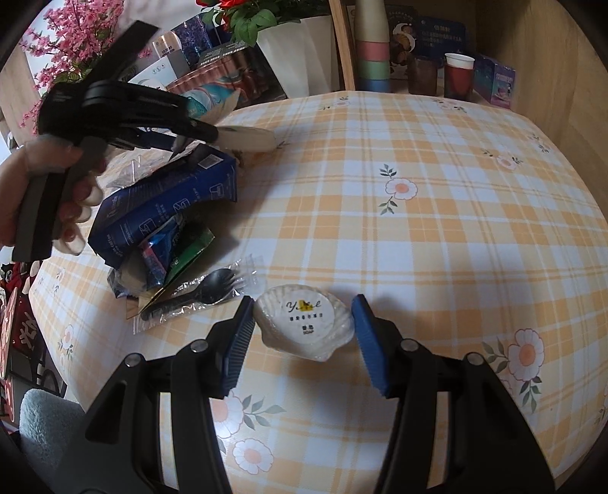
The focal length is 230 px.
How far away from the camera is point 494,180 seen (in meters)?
0.182

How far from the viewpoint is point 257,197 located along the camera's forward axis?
228 millimetres

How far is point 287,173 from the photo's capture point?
0.794 feet

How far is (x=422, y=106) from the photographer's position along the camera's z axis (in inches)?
11.90

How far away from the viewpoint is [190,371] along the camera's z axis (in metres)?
0.060

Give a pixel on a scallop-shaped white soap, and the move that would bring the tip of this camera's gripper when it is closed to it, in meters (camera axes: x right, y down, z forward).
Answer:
[304, 327], offset (-0.001, 0.003, -0.024)

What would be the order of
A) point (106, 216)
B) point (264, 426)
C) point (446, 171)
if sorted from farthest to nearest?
1. point (446, 171)
2. point (106, 216)
3. point (264, 426)

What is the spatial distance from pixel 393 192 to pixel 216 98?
456mm

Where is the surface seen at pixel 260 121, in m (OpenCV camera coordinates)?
(-0.075, -0.209, 0.354)

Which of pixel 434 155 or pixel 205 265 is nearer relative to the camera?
pixel 205 265

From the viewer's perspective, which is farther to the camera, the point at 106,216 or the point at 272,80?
the point at 272,80

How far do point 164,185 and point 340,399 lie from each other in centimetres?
21.1

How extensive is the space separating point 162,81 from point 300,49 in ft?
1.382

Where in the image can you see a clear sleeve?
(198, 296)

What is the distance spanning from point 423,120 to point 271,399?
365mm

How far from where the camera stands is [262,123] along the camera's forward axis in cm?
34.4

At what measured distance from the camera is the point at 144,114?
0.421ft

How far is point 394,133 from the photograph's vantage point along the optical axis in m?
0.257

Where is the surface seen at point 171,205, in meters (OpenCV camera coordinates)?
(-0.105, -0.031, 0.163)
